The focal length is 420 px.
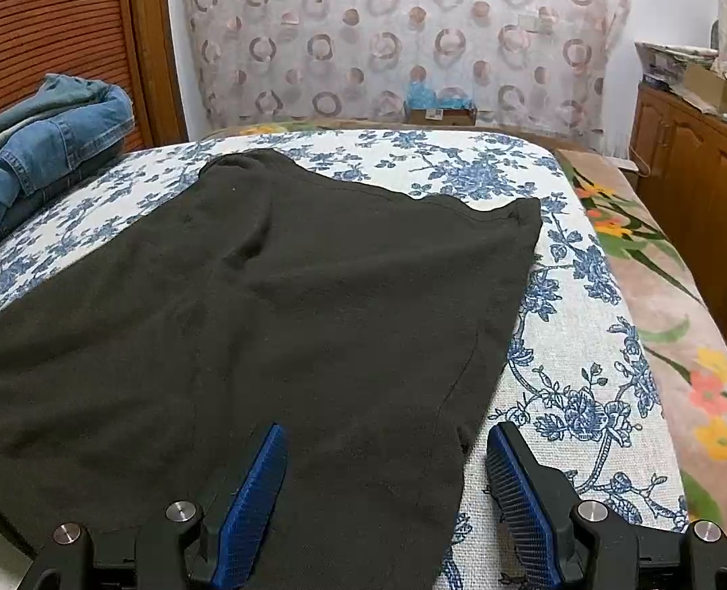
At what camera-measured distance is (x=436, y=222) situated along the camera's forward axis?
0.745ft

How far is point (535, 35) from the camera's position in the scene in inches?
62.54

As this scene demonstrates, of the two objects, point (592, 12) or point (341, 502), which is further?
point (592, 12)

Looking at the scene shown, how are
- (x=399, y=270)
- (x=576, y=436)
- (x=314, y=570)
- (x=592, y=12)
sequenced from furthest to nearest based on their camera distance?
(x=592, y=12)
(x=399, y=270)
(x=576, y=436)
(x=314, y=570)

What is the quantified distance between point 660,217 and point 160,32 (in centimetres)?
254.8

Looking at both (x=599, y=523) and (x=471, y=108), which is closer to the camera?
(x=599, y=523)

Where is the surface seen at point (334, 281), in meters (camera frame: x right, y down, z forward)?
(-0.013, -0.006, 0.185)

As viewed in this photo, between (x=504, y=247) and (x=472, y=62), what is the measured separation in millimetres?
1959

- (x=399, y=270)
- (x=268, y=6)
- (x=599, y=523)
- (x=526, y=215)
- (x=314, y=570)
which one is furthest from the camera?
(x=268, y=6)

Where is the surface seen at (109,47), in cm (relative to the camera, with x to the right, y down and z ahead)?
(-81.3, -80.7, 98.5)

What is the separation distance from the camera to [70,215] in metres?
0.328

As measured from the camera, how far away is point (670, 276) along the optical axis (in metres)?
0.651

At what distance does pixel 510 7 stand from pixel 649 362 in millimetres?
1818

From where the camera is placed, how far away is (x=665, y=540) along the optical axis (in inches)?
2.22

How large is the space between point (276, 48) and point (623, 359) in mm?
2247

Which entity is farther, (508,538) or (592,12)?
(592,12)

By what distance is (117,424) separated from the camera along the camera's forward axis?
0.126m

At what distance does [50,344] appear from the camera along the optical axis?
0.151 meters

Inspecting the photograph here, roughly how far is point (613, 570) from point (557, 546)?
1.2cm

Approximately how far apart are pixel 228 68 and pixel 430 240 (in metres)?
2.298

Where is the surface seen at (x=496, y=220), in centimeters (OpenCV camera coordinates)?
(7.4, -4.3, 22.5)

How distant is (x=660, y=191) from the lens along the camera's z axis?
1469 mm

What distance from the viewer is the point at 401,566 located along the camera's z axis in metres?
0.092
